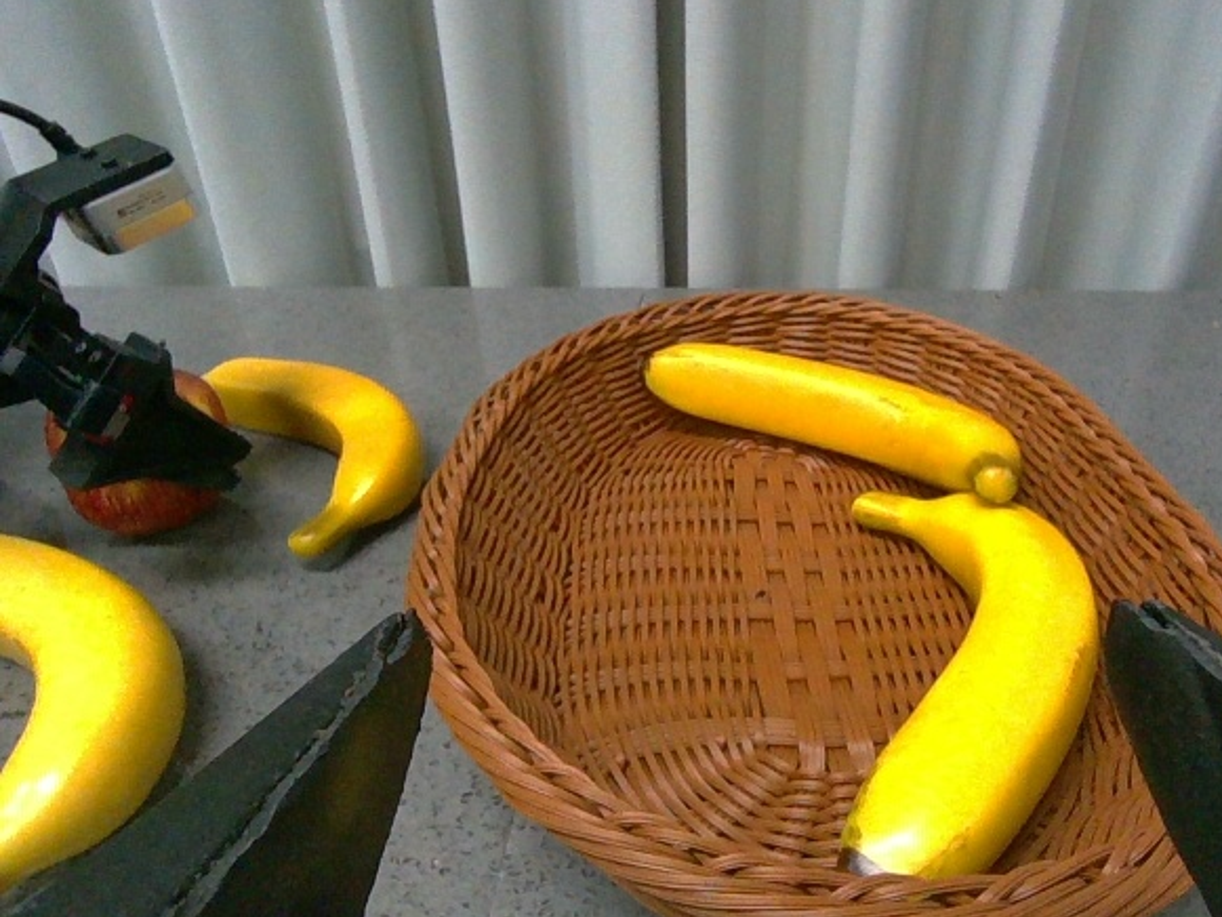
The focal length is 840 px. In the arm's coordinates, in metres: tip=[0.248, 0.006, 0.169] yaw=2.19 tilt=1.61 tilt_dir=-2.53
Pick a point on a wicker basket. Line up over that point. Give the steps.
Wicker basket: at (684, 659)
Where the gripper would land: below the picture
Error right in the picture ~ -0.009 m
Error up in the picture ~ 0.146 m
Picture right, in the arm's axes = (cos(yaw), sin(yaw)) = (cos(2.19), sin(2.19)) = (-0.580, 0.814)
Picture up, in the arm's axes = (-sin(yaw), cos(yaw)) = (-0.814, -0.580)
Move = error right * picture right + error up * picture up = -0.009 * (-0.580, 0.814) + 0.146 * (-0.814, -0.580) = (-0.114, -0.092) m
New position = tip + move = (0.248, 0.006) + (-0.114, -0.092) = (0.134, -0.086) m
Length of the move = sqrt((-0.114)**2 + (-0.092)**2) = 0.146 m
Already lined up (within 0.02 m)? 0.146 >= 0.02, so no
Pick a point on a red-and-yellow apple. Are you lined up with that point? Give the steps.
Red-and-yellow apple: at (137, 507)
Where the gripper would land: below the picture
Error right in the picture ~ -0.238 m
Error up in the picture ~ 0.219 m
Picture right, in the arm's axes = (cos(yaw), sin(yaw)) = (cos(2.19), sin(2.19)) = (-0.580, 0.814)
Picture up, in the arm's axes = (-sin(yaw), cos(yaw)) = (-0.814, -0.580)
Move = error right * picture right + error up * picture up = -0.238 * (-0.580, 0.814) + 0.219 * (-0.814, -0.580) = (-0.040, -0.321) m
New position = tip + move = (0.248, 0.006) + (-0.040, -0.321) = (0.208, -0.315) m
Length of the move = sqrt((-0.040)**2 + (-0.321)**2) = 0.323 m
Lined up (within 0.02 m)? 0.323 >= 0.02, so no
